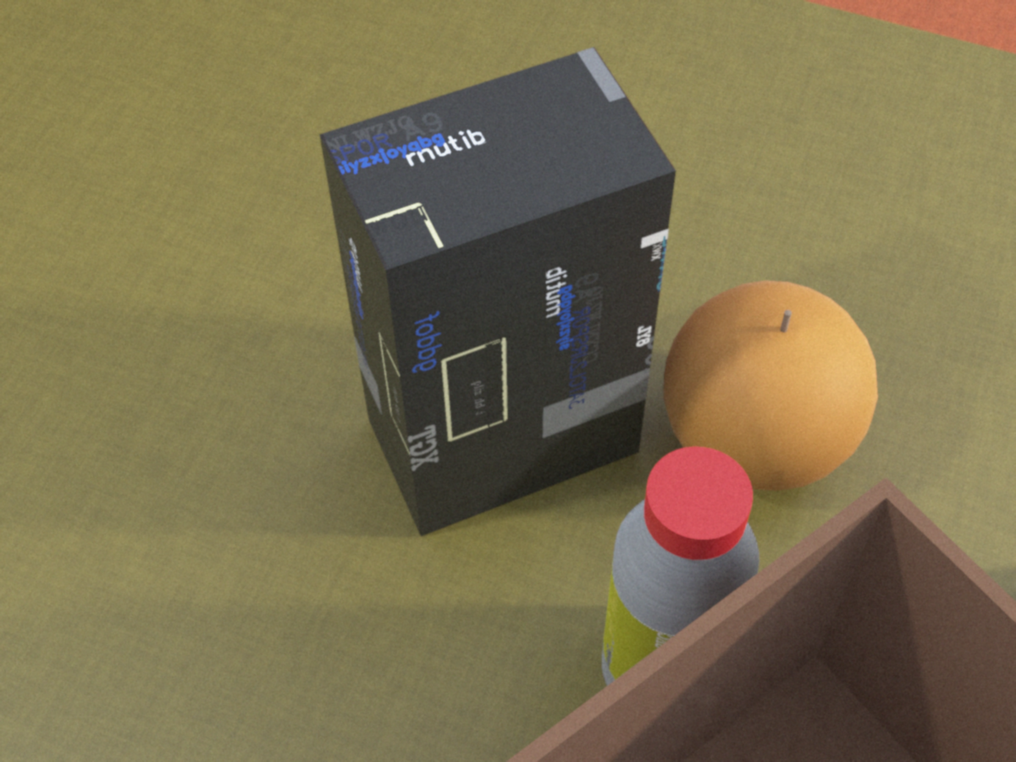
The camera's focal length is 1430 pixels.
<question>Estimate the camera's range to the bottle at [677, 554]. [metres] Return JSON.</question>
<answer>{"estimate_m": 0.408}</answer>
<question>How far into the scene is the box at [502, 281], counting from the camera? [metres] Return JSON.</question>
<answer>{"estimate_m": 0.430}</answer>
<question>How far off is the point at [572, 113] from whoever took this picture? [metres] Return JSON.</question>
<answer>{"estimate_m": 0.433}</answer>
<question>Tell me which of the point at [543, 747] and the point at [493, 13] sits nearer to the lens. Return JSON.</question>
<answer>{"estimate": "point at [543, 747]"}</answer>
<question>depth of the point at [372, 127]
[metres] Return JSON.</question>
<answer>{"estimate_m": 0.431}</answer>
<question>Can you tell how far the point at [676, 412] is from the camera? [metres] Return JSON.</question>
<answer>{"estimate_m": 0.520}</answer>
